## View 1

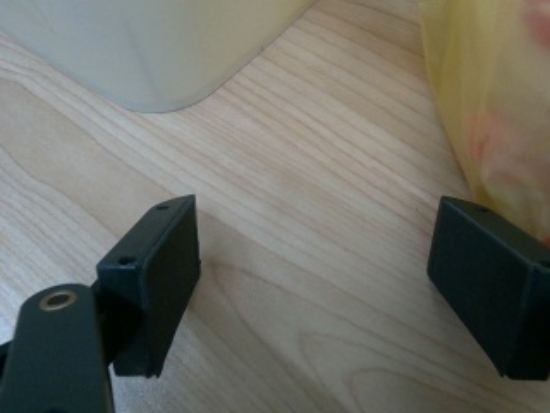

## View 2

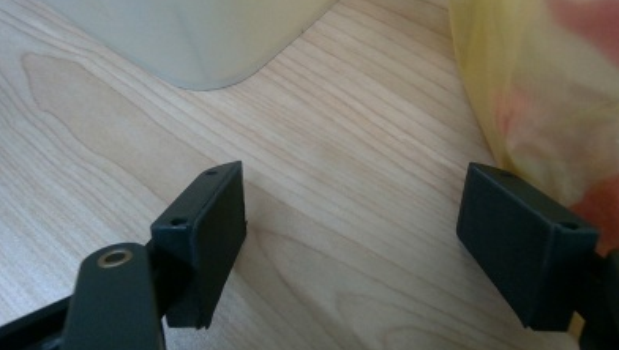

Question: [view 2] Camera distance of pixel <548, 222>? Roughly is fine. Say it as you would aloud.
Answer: Sixty-one millimetres.

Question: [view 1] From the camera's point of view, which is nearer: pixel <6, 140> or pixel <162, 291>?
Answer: Pixel <162, 291>.

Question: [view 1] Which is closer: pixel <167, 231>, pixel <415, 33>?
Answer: Pixel <167, 231>.

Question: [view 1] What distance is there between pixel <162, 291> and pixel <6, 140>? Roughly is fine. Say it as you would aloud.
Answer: Ninety-nine millimetres.

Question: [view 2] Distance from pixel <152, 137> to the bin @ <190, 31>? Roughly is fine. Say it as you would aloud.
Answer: Forty-one millimetres.

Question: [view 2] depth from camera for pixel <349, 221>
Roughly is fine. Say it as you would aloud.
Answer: One hundred seven millimetres.

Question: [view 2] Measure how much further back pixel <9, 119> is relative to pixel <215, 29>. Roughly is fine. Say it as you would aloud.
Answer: Twenty-one millimetres.

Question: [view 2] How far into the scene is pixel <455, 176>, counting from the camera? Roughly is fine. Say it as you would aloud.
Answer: One hundred thirteen millimetres.

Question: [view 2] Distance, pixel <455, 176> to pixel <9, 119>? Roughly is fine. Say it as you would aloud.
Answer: One hundred sixty-three millimetres.

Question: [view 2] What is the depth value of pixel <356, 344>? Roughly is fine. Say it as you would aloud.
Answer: Ninety-two millimetres.

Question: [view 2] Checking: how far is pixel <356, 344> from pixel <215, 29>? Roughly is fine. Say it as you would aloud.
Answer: One hundred three millimetres.

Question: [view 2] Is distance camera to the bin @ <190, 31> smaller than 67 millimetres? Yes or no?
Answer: No.

